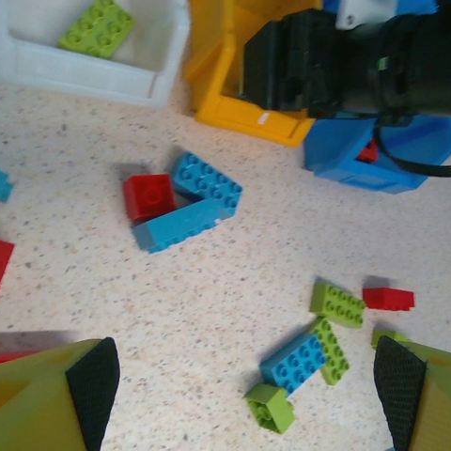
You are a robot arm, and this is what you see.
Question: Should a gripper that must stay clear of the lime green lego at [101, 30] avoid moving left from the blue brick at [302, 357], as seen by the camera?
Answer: yes

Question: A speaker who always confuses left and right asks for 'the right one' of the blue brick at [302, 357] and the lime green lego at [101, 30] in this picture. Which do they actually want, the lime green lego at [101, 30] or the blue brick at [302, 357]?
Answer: the lime green lego

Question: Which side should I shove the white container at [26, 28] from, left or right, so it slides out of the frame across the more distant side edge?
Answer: left

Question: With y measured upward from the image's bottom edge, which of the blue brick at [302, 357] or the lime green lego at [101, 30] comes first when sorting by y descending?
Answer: the lime green lego

